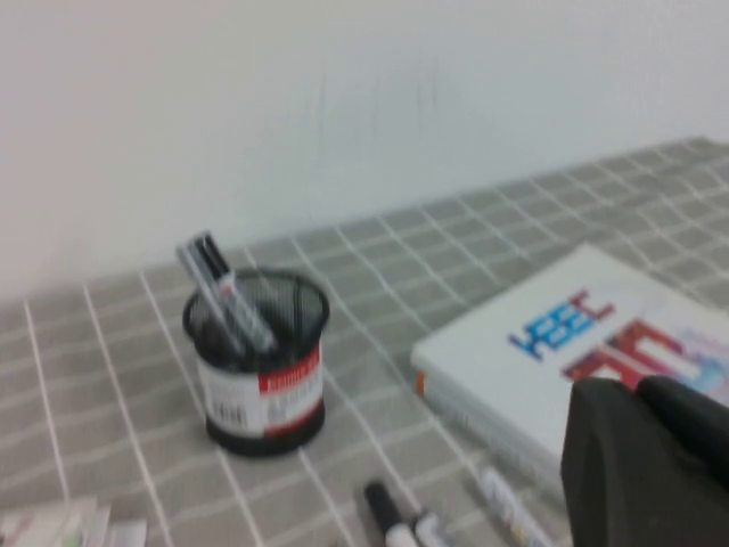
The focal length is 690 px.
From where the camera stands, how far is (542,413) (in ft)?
1.487

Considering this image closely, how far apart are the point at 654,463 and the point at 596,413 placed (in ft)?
0.054

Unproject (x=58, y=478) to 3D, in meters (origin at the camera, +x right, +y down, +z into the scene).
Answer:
(-0.190, 0.125, 0.444)

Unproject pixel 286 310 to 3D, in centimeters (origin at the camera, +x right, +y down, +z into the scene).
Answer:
(-4.6, 1.8, 44.8)

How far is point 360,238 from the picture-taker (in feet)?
2.216

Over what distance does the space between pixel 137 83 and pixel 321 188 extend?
20.2 centimetres

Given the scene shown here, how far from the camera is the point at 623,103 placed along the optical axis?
0.789 m

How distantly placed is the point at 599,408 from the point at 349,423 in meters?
0.393

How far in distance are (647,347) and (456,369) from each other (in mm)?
147

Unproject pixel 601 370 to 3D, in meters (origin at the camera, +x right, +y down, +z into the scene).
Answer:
(0.173, 0.062, 0.490)

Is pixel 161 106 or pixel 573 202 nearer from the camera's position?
pixel 161 106

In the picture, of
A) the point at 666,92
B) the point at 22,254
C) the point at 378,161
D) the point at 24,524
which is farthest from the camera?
the point at 666,92

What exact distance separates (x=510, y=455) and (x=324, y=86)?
35.4cm

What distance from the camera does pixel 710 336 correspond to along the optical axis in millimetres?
521

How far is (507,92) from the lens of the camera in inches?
27.88

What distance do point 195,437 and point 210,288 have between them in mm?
110

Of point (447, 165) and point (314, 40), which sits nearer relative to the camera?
point (314, 40)

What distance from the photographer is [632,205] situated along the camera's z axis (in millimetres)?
723

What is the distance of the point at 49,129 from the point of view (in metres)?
0.532

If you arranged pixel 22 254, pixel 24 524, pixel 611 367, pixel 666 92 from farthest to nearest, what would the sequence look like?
pixel 666 92, pixel 22 254, pixel 611 367, pixel 24 524

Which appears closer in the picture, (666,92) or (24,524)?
(24,524)

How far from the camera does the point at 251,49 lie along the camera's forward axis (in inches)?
22.24

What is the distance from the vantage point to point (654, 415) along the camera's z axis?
0.321 ft
